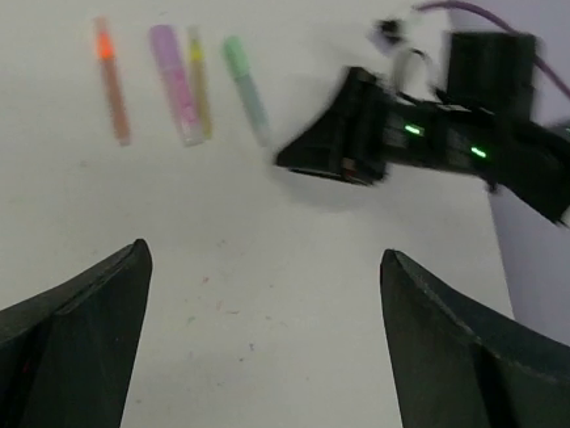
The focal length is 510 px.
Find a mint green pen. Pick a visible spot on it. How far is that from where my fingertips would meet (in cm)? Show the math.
Where the fingertips would meet: pixel (266, 258), depth ≈ 14.9 cm
Mint green pen: pixel (233, 53), depth ≈ 55.7 cm
Forward = object depth - fingertip depth = 55.7 - 14.9 = 40.8 cm
Right of the fingertips ≈ -5.1 cm
Down from the fingertips ≈ -17.4 cm
Distance = sqrt(forward^2 + right^2 + down^2) = sqrt(40.8^2 + (-5.1)^2 + (-17.4)^2) = 44.6 cm
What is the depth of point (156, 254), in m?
0.456
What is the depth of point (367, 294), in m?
0.597
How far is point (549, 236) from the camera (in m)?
0.763
